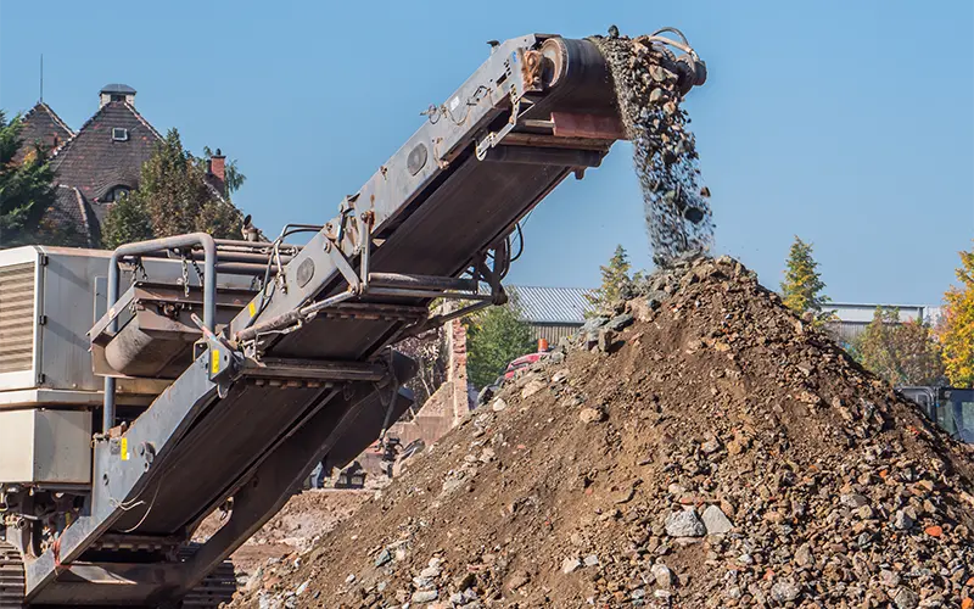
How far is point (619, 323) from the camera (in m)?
19.92
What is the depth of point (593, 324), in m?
20.78
